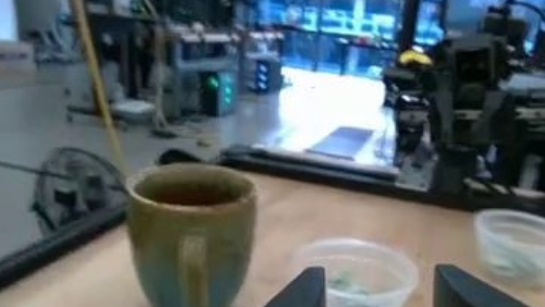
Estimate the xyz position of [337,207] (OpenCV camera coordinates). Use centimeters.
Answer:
(9.3, 7.7, 69.3)

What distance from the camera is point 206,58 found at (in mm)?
4599

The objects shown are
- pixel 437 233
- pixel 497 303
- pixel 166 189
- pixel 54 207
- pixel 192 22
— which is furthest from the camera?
pixel 192 22

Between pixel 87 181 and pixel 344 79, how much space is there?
11.357ft

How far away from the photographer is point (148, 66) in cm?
449.0

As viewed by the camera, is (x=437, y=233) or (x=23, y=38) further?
(x=23, y=38)

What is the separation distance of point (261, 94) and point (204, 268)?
4.914m

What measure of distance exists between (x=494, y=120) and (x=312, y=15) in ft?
15.022

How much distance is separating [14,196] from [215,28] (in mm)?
2461

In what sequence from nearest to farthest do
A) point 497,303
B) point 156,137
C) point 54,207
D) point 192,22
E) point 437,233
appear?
point 497,303
point 437,233
point 54,207
point 156,137
point 192,22

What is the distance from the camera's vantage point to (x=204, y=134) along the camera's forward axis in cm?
380.1

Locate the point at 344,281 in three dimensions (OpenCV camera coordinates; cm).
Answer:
(6.8, 12.0, 44.8)

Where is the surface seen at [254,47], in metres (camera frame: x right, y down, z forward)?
(-0.148, -1.011, 4.916)

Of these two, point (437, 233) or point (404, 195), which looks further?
point (404, 195)

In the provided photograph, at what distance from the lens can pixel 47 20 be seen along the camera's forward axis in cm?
579.2

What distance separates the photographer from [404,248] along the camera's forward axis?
567 mm

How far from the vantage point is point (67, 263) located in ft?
1.604

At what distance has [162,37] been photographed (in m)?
4.275

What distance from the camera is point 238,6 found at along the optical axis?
192.15 inches

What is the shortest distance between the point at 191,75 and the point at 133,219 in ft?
14.035

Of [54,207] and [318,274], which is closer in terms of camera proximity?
[318,274]

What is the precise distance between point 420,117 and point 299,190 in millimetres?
237

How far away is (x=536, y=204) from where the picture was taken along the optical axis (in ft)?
2.319
